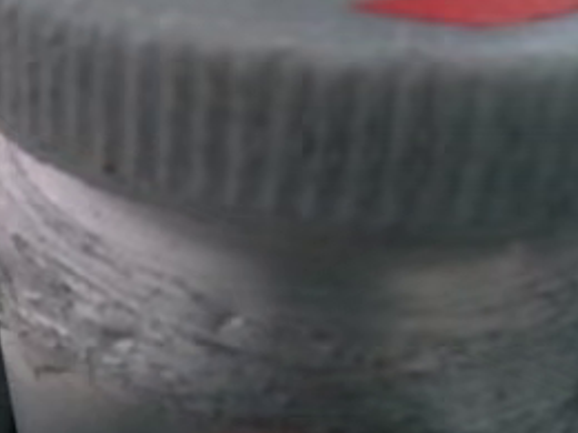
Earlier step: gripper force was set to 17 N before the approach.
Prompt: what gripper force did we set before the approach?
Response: 17 N

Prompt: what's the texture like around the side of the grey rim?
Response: It has evenly spaced vertical ridges running around it.

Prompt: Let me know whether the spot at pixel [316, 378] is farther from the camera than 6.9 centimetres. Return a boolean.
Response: false

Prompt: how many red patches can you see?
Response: One

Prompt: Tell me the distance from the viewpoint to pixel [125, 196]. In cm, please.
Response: That's 5.3 centimetres.

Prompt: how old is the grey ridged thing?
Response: Can't tell from a photo

